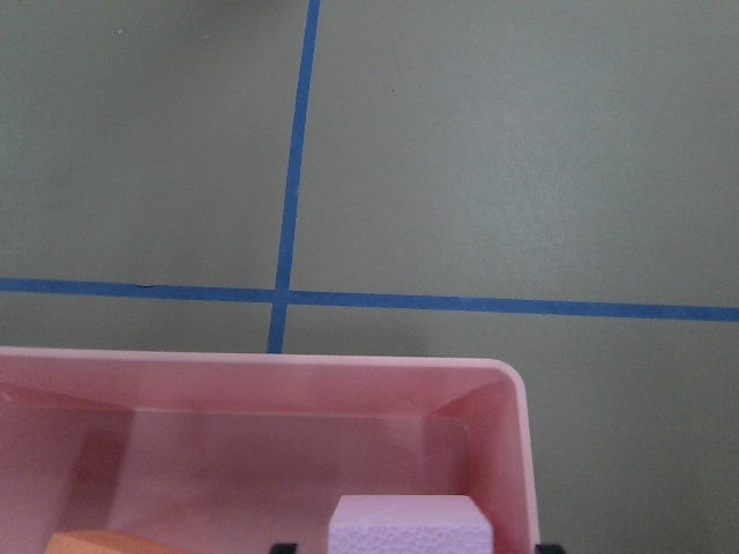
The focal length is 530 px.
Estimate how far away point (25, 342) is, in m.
0.36
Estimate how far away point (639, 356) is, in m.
0.35
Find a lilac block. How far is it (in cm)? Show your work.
Position in the image: (367, 524)
Endpoints: (330, 524), (490, 524)
Span in the image = 490 - 330 = 160 px
Actual span ≈ 5.8 cm
Distance = focal length × actual span / span in the image = 530 × 5.8 / 160 = 19.2 cm
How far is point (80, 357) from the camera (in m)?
0.25
